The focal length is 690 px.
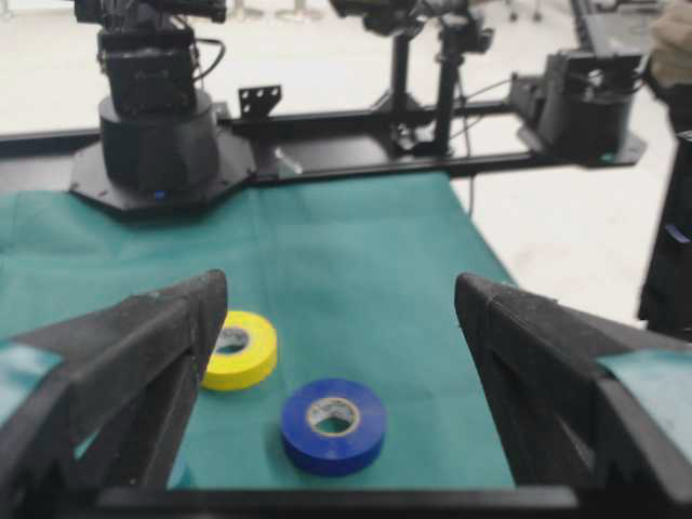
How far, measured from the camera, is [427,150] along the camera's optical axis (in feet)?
2.977

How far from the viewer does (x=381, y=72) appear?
126.79 inches

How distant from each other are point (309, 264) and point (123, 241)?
0.195 metres

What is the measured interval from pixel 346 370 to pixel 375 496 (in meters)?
0.486

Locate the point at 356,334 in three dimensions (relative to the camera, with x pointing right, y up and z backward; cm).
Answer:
(1.6, -7.0, -59.9)

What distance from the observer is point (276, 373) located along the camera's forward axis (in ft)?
1.825

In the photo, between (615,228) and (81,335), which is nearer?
(81,335)

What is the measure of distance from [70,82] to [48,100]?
0.668 feet

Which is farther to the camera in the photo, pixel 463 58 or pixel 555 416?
pixel 463 58

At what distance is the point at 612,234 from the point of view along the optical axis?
2.303 metres

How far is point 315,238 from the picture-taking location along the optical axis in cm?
72.3

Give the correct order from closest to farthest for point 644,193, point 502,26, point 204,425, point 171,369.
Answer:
point 171,369 → point 204,425 → point 644,193 → point 502,26

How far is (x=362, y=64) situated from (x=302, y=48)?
1.278ft

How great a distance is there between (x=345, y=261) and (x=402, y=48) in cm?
39.9

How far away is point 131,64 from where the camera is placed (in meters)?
0.707

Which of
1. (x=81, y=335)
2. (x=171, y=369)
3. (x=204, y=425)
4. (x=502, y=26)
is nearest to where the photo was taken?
(x=81, y=335)

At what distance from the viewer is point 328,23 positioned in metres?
3.905

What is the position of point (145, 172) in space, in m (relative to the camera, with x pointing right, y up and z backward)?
(-0.207, 0.088, -0.741)

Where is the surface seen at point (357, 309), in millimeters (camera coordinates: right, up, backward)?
(18, -51, -627)

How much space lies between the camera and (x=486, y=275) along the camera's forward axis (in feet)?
2.215

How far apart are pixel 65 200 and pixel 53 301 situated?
0.537 feet

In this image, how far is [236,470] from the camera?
475 millimetres

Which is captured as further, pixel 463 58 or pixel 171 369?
pixel 463 58
